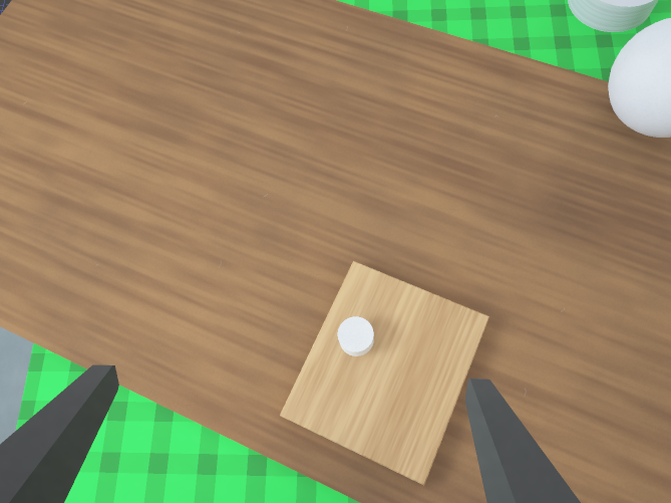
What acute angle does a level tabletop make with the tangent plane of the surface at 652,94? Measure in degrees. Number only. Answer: 64
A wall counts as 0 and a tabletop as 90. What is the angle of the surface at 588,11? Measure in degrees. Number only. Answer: 0
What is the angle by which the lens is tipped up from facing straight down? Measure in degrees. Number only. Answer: 21
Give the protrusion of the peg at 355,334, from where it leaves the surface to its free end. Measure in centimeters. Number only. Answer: 1.1
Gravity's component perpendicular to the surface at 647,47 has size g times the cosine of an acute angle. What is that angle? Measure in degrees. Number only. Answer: 48
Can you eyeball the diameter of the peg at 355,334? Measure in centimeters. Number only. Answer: 1.6
